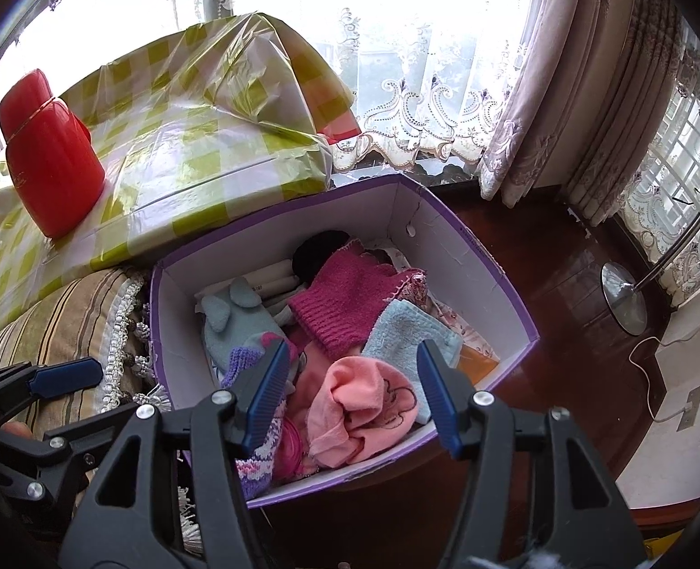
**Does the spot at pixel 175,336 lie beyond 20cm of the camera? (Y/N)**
Y

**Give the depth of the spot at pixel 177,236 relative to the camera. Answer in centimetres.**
22.8

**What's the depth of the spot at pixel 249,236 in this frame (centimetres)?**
28.3

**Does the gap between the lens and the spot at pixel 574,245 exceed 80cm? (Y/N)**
Y

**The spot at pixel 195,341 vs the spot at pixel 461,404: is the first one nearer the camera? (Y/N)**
N

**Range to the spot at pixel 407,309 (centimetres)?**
25.9

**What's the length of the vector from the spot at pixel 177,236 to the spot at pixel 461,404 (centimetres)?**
26.6

